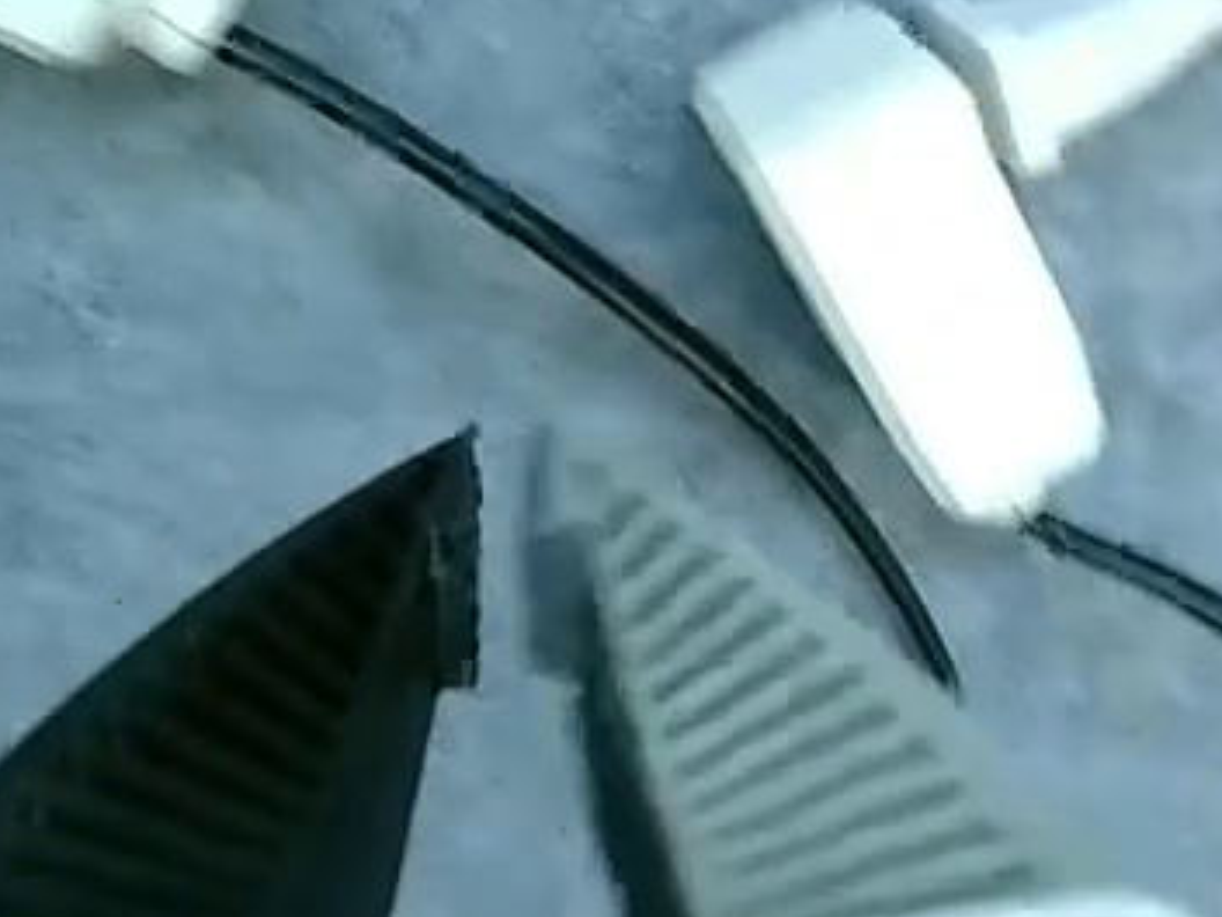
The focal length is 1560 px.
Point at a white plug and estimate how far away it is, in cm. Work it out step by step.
Position in the image: (848, 133)
Opposite edges: (785, 23), (1054, 478)
Size in pixels = √((1054 - 785)² + (478 - 23)²) = 529 px
Real size ≈ 5.4 cm
Depth = focal length · real size / size in pixels = 1560 · 5.4 / 529 = 15.9 cm
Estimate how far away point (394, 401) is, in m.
0.18
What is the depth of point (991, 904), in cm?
8.1
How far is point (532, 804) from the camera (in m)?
0.20
